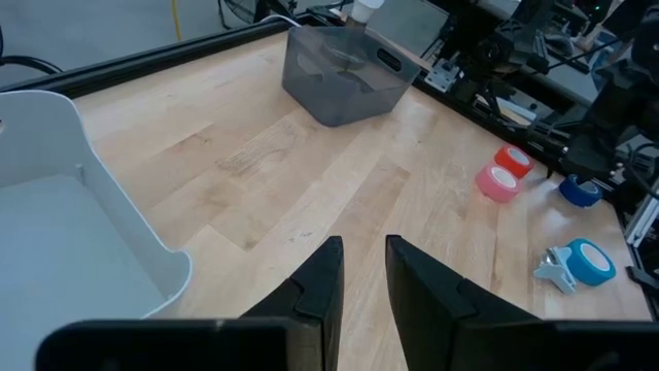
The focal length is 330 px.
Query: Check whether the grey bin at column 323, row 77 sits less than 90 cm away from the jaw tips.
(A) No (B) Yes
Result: B
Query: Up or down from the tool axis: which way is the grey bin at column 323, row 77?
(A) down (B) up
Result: B
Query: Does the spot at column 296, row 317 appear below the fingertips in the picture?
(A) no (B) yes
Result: B
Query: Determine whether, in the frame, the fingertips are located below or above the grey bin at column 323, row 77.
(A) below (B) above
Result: A
